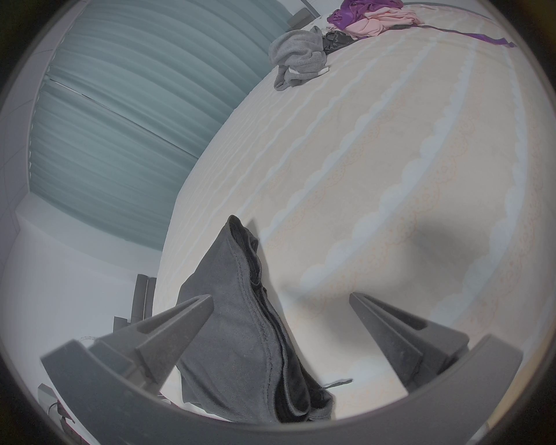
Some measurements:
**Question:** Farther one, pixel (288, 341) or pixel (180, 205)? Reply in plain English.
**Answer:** Comparing pixel (288, 341) with pixel (180, 205), the object at greater depth is pixel (180, 205).

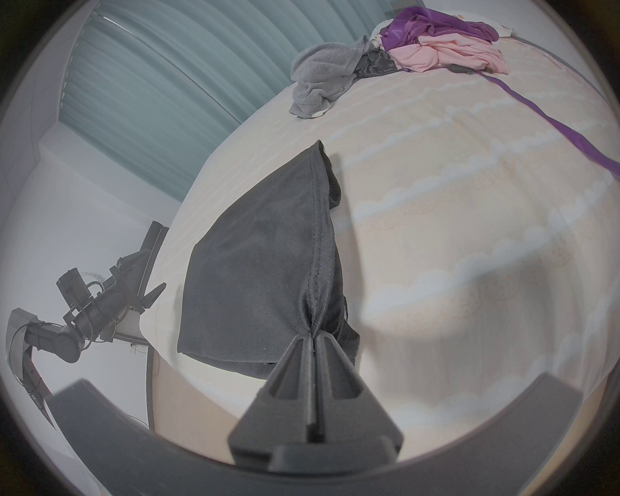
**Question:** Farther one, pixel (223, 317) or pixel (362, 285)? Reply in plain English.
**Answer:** Comparing pixel (223, 317) with pixel (362, 285), the object at greater depth is pixel (223, 317).

